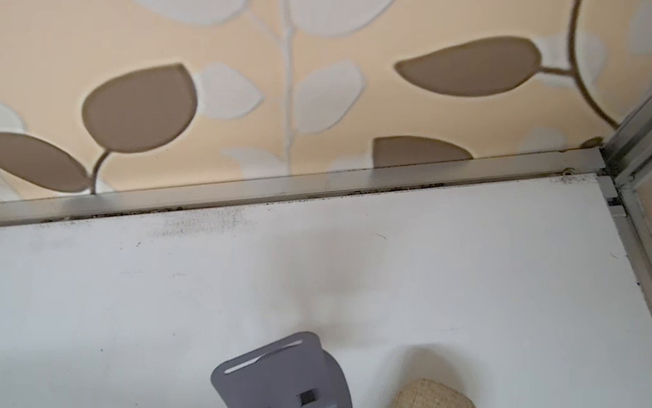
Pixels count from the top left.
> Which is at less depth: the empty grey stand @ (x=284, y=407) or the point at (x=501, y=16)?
The empty grey stand @ (x=284, y=407) is nearer the lens.
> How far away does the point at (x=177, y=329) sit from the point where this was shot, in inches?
Close to 12.9 in.
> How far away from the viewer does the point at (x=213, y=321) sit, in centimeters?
Approximately 33.1 cm.
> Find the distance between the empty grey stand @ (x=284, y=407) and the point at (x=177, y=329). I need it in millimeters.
About 137 mm.
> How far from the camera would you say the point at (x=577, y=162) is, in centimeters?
I'd say 41.2 cm.
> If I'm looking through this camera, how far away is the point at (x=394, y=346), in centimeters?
It's 32.0 cm away.
